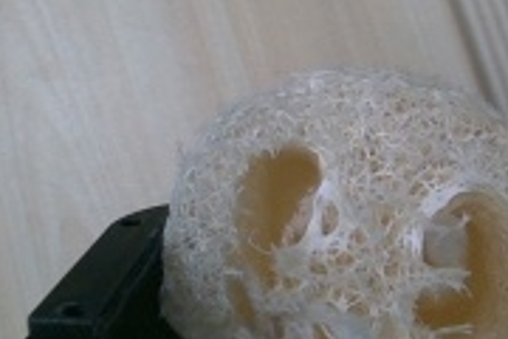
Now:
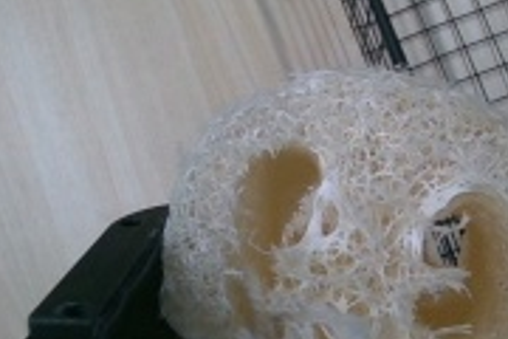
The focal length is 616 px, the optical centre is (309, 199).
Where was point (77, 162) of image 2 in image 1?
[156, 0]
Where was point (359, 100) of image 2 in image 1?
moved
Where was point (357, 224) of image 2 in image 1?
moved
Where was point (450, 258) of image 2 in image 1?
moved
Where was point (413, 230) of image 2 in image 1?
moved
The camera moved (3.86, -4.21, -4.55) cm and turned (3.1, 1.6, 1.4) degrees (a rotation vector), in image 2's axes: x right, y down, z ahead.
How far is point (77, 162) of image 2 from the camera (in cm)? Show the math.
In image 1: (156, 0)
Lens distortion: small
Without the rotation = (156, 0) rotated by (-3.1, -1.6, -1.4) degrees = (136, 39)
Shift in y = 39 - 162 = -123 px
Pixels from centre = 39 - 199 = -160 px
Depth = (focal length * move down - pixels from centre * move ahead) / shift = (616 * (-4.21) - (-160) * (-4.55)) / (-123) = (-2593.36 - 728) / (-123) = -3321.36 / (-123) = 27.0 cm
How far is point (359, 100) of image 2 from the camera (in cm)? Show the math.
In image 1: it moved, so can't triangulate
Depth by eye ≈ 8.3 cm
